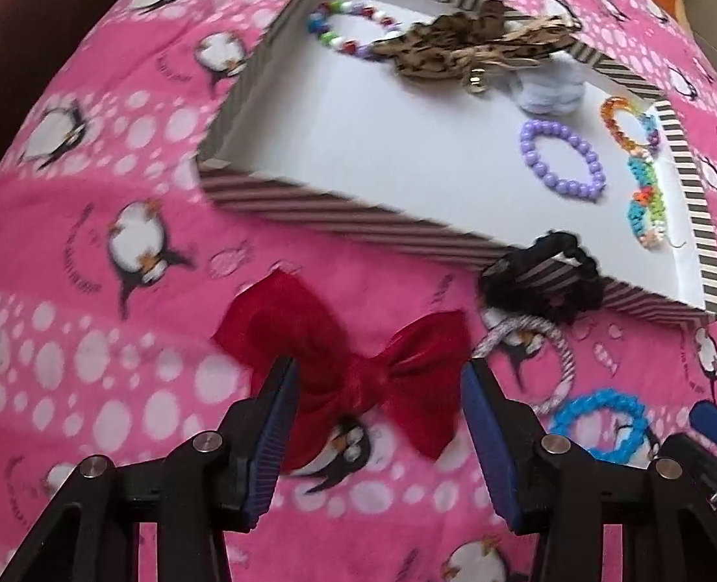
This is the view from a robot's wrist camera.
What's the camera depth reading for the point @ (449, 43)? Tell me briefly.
Depth: 9.2 inches.

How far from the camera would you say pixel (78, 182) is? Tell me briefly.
Roughly 6.9 inches.

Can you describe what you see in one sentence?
My gripper is open over a red bow on pink penguin-print fabric, with bracelets and hair accessories lying nearby and in a shallow white-lined box.

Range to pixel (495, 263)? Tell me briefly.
7.2 inches, roughly.

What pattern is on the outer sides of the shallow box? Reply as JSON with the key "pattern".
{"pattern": "stripes"}

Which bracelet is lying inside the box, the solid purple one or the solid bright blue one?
The solid purple one

